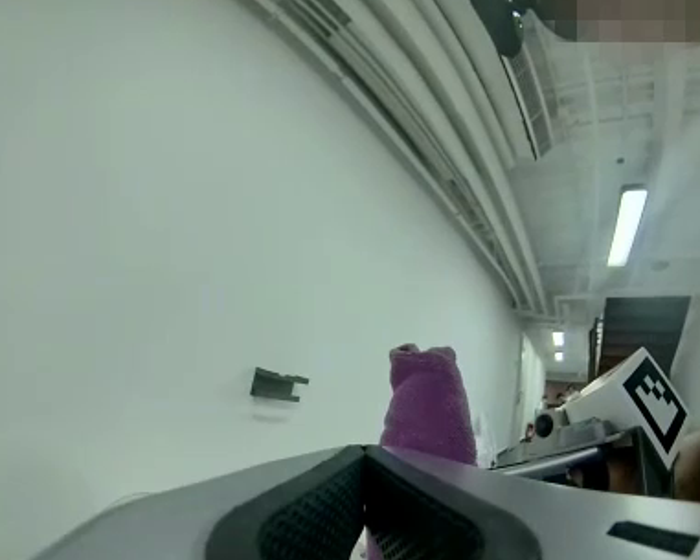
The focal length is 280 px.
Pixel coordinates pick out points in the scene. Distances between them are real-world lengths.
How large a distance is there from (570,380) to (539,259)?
316.8cm

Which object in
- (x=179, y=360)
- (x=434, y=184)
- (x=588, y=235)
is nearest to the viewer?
(x=179, y=360)

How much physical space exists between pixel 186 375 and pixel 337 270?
0.710 m

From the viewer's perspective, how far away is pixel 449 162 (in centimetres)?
171.1

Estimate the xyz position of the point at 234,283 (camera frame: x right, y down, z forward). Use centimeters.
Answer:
(-37.0, 0.7, 85.8)

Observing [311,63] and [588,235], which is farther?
[588,235]

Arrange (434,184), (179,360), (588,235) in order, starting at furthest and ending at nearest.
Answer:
(588,235), (434,184), (179,360)

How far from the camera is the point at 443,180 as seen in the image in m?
1.904

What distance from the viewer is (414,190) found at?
1.767m

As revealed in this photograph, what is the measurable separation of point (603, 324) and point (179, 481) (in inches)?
187.87

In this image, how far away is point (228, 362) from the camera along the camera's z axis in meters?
0.808

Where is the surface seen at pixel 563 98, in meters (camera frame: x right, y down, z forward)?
(1.230, -1.114, 1.257)

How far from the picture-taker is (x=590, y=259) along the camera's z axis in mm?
2439

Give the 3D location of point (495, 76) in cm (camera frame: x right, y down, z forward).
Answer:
(70.4, -103.9, 114.5)

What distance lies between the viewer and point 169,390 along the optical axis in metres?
0.667

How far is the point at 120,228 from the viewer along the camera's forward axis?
626 mm

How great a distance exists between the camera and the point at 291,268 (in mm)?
1025

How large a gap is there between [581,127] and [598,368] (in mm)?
3931

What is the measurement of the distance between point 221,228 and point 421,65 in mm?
1171

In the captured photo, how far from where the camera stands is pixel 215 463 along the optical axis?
710 mm

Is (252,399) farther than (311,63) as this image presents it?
No

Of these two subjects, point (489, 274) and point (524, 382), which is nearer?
point (489, 274)

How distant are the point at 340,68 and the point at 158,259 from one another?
45.92 inches
